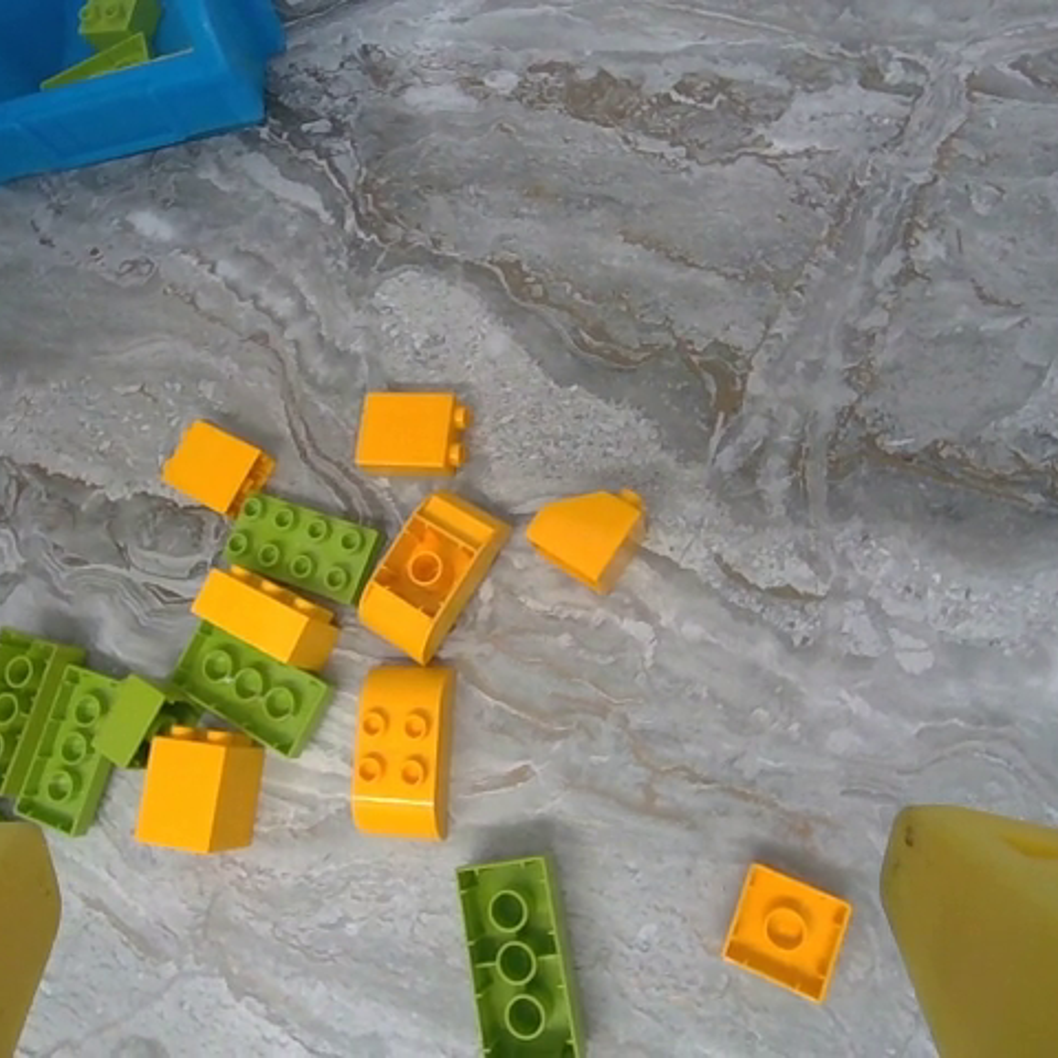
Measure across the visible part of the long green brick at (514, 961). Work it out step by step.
Real span ≈ 3.3 cm
Edge pixels: (470, 968), (566, 954)
Apparent span = √((566 - 470)² + (968 - 954)²) = 97 px
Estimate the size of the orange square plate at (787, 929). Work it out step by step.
Real span ≈ 3.2 cm
Edge pixels: (767, 980), (807, 884)
Apparent span = √((807 - 767)² + (980 - 884)²) = 104 px
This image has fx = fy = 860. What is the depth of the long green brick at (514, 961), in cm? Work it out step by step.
Distance from the camera = focal length · real span / apparent span = 860 · 3.3 / 97 = 29.3 cm
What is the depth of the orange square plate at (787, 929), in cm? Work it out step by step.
Distance from the camera = focal length · real span / apparent span = 860 · 3.2 / 104 = 26.5 cm
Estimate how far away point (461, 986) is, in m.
0.302
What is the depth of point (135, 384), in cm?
41.0
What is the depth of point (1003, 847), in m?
0.079
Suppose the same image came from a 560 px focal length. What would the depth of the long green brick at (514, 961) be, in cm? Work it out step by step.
Distance from the camera = focal length · real span / apparent span = 560 · 3.3 / 97 = 19.1 cm
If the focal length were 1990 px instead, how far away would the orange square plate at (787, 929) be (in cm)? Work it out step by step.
Distance from the camera = focal length · real span / apparent span = 1990 · 3.2 / 104 = 61.2 cm
